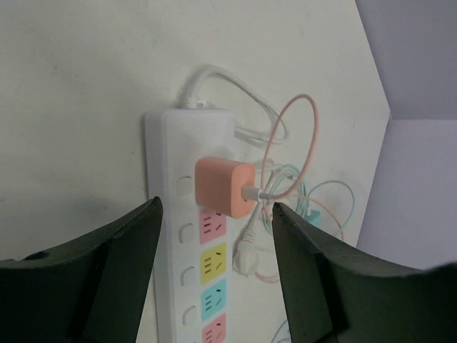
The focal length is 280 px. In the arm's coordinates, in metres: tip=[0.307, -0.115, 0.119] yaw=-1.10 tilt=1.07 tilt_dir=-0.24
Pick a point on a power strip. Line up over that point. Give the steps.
Power strip: at (193, 264)
Going straight down, the gripper lands at: (116, 181)
Offset right in the image ≈ 0.052 m
Offset up in the image ≈ -0.078 m
Image right, in the arm's axes = (cos(yaw), sin(yaw)) = (cos(-1.10), sin(-1.10)) = (0.454, -0.891)
Image up, in the arm's axes = (-sin(yaw), cos(yaw)) = (0.891, 0.454)
Move = offset right · image right + offset up · image up = 0.052 · (0.454, -0.891) + (-0.078) · (0.891, 0.454) = (-0.046, -0.082) m
Target = tip + move = (0.307, -0.115) + (-0.046, -0.082) = (0.261, -0.197) m
Length of the move = √((-0.046)² + (-0.082)²) = 0.094 m
Already lined up (within 0.02 m)? 0.094 ≥ 0.02, so no
